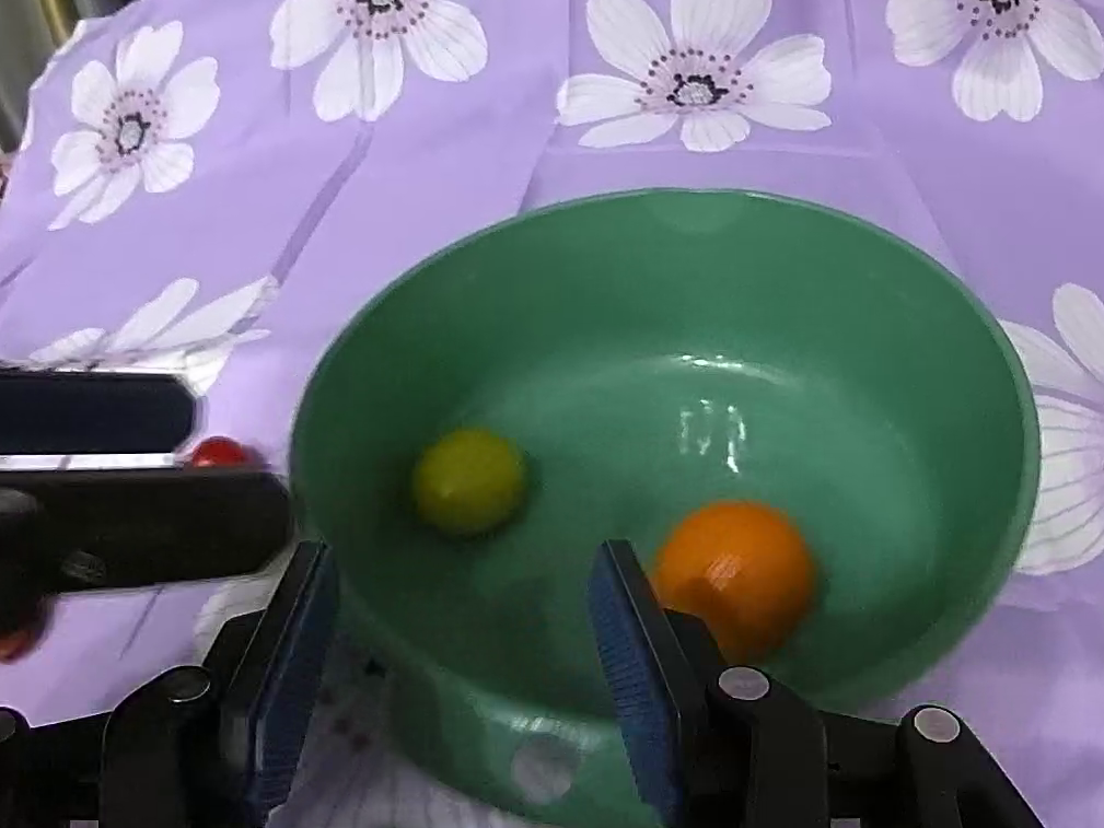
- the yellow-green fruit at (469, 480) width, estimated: 4 cm
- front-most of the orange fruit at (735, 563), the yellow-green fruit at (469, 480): The orange fruit
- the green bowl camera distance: 25 cm
